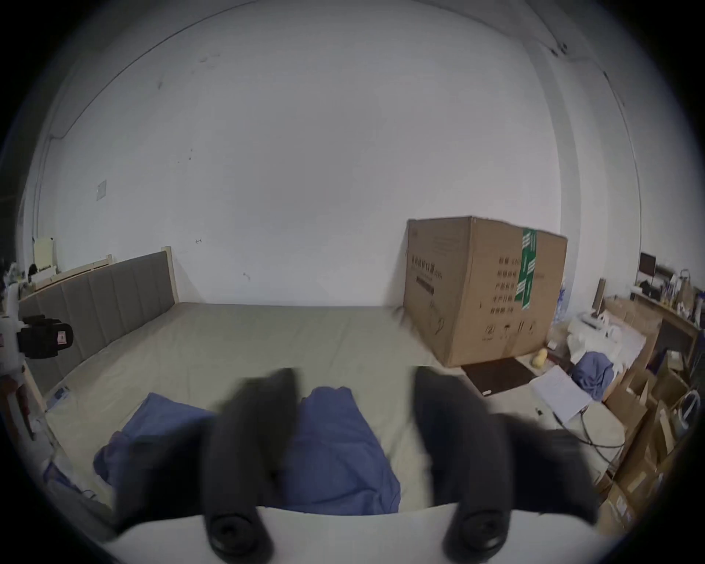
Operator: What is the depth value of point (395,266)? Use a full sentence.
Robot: From the viewpoint of this photo, point (395,266) is 117.1 cm away.
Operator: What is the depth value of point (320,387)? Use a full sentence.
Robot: From the viewpoint of this photo, point (320,387) is 53.2 cm away.
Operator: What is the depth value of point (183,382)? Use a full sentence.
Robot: From the viewpoint of this photo, point (183,382) is 46.0 cm away.
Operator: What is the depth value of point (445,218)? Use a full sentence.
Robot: From the viewpoint of this photo, point (445,218) is 66.9 cm away.
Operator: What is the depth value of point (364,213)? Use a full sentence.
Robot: From the viewpoint of this photo, point (364,213) is 108.5 cm away.
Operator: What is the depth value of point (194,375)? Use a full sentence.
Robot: From the viewpoint of this photo, point (194,375) is 50.4 cm away.
